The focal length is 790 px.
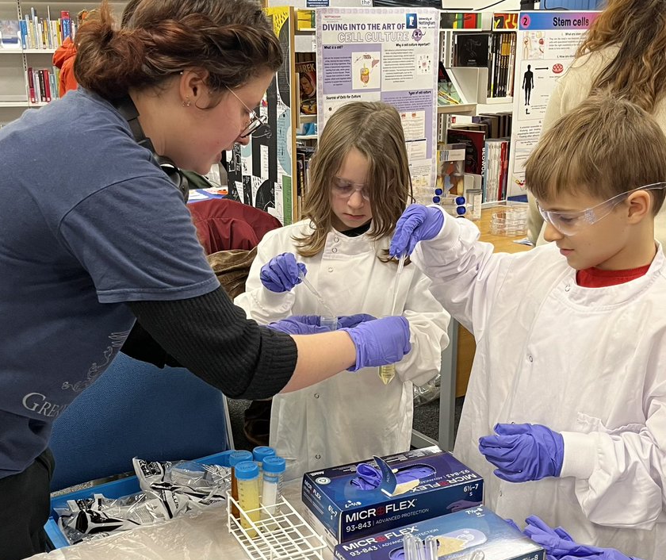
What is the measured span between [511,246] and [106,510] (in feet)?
6.68

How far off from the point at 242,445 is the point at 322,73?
156cm

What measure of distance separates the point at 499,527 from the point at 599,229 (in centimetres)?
54

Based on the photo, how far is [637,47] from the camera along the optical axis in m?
2.21

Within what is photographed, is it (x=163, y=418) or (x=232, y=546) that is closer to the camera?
(x=232, y=546)

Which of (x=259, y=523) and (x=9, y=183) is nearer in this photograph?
(x=9, y=183)

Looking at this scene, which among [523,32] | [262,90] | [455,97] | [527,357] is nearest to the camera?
[262,90]

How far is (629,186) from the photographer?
4.47 ft

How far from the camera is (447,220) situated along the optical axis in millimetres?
1689

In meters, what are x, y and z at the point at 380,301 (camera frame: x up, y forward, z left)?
(-0.05, 1.97, -0.12)

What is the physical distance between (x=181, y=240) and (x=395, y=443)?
1.15 metres

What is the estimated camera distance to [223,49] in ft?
3.62

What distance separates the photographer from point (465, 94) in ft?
14.8

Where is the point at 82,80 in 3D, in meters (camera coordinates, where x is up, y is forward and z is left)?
(0.28, 1.13, 0.36)

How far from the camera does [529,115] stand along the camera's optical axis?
352 cm

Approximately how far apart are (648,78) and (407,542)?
5.44 feet

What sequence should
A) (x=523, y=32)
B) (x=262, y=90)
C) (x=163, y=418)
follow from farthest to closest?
1. (x=523, y=32)
2. (x=163, y=418)
3. (x=262, y=90)

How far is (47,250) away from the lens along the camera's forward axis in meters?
1.05

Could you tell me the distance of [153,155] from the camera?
109 cm

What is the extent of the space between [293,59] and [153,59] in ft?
6.97

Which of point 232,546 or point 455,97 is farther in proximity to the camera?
point 455,97

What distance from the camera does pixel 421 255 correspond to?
174cm

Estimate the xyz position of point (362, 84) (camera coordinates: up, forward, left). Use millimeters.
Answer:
(736, 3024, -111)
